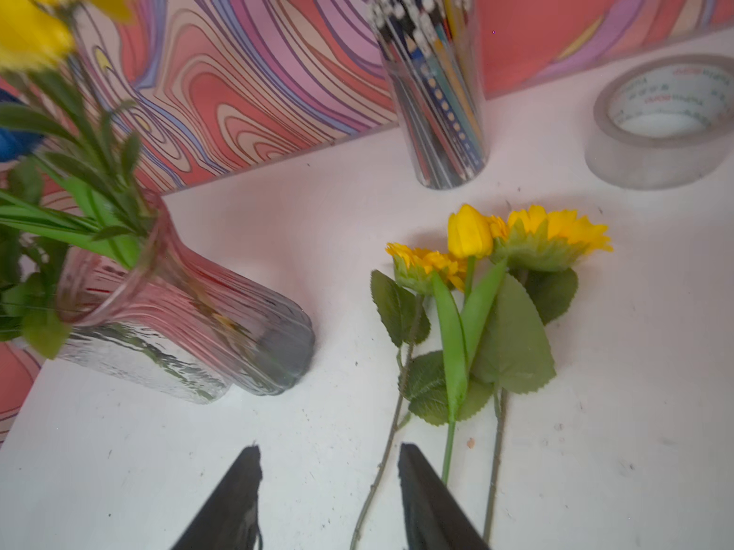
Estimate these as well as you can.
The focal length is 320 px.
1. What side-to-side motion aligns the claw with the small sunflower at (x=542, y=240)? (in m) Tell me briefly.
0.164 meters to the right or so.
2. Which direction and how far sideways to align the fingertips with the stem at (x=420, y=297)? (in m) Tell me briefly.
Best guess: 0.087 meters to the right.
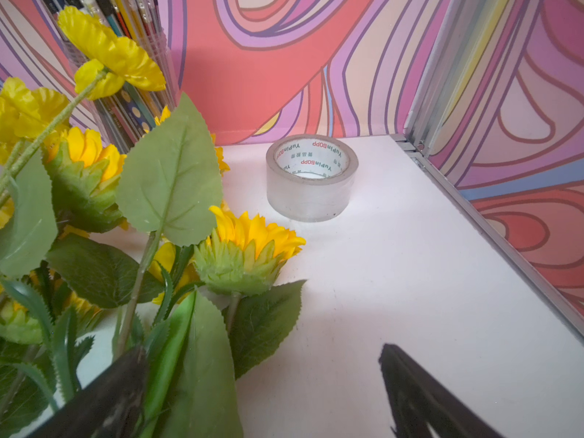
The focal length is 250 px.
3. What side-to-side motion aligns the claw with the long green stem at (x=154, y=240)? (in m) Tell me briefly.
0.078 meters to the left or so.
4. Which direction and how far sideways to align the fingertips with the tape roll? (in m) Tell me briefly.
Best guess: 0.058 meters to the right.
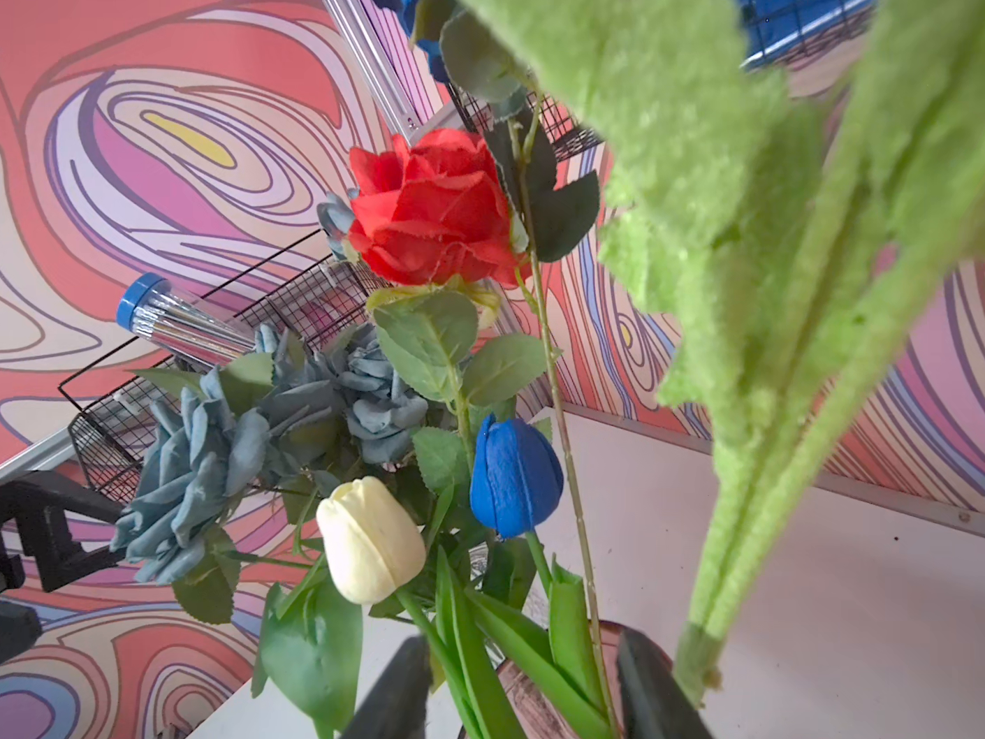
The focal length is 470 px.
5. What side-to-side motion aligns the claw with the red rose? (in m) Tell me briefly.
0.038 meters to the left or so.
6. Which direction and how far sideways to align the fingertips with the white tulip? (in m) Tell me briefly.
Best guess: 0.060 meters to the left.
